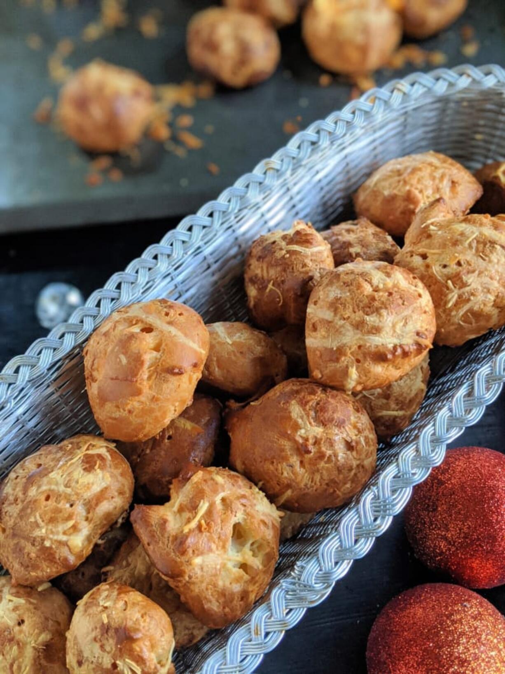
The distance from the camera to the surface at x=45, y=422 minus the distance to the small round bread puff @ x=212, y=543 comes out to 0.051 m.
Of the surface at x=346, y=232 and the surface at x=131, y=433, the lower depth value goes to the surface at x=131, y=433.
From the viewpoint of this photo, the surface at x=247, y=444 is 0.335 m away.
